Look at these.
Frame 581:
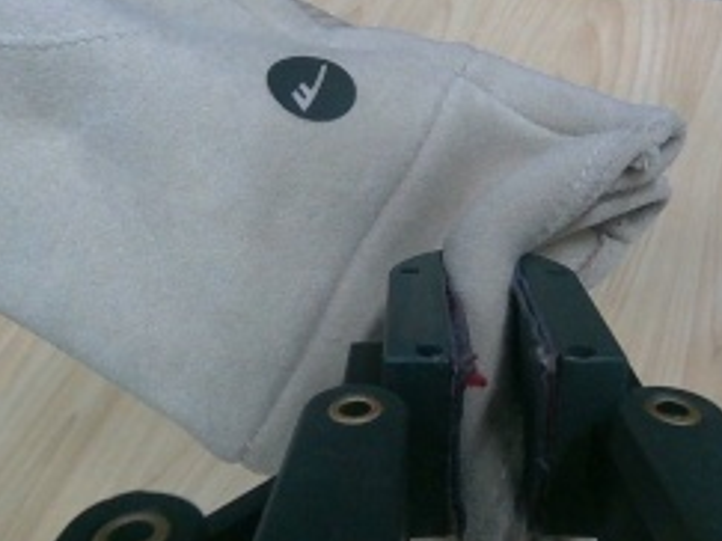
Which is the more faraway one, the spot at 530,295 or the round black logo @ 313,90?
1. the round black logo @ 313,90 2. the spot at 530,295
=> 1
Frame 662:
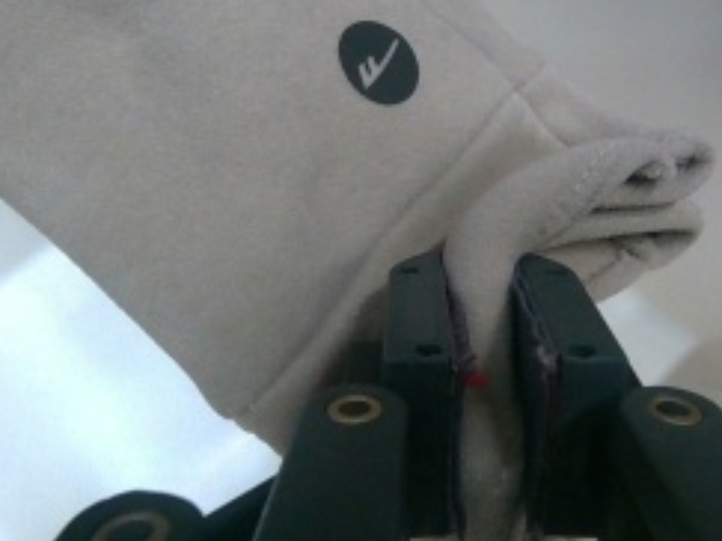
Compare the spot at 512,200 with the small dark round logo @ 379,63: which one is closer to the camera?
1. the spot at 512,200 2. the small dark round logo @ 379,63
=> 1
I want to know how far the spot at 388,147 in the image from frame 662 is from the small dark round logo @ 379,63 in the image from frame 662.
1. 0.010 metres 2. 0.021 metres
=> 2
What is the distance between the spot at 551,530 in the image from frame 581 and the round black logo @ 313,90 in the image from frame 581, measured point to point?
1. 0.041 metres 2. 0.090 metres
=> 2
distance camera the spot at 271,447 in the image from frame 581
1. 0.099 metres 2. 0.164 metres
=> 1
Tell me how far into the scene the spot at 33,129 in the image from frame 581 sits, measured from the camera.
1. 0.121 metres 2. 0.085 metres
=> 1
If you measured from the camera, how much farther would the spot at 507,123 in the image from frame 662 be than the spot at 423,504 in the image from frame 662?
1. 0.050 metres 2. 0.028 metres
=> 1
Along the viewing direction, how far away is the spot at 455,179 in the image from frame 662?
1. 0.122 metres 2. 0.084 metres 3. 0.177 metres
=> 1
